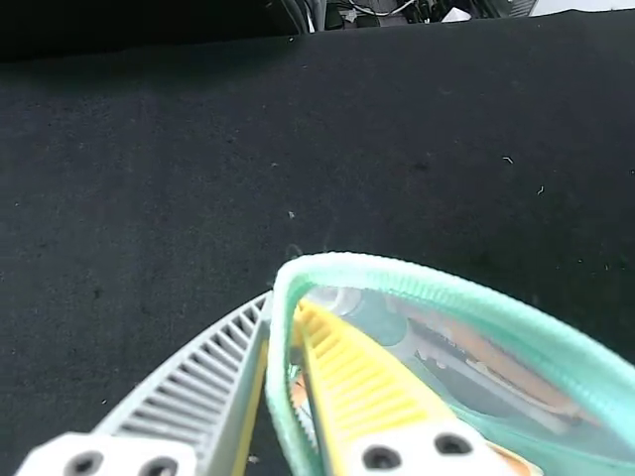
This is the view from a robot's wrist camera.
Operator: Which lies at the greater depth: the surface at 108,70 or the surface at 261,364?
Robot: The surface at 108,70
Operator: The surface at 58,55 is less than 30 inches from camera, true?
Robot: Yes
Operator: depth check: the surface at 356,397 vs the surface at 530,43, which is farther
Robot: The surface at 530,43
Operator: So how far away from us is the surface at 200,76 in this picture?
Robot: 12.0 inches
Operator: Determine the distance from the surface at 200,76 to the surface at 261,364.
Robot: 9.6 inches
Operator: In the actual world, the surface at 220,16 is how far from the surface at 530,43?
Robot: 8.3 inches
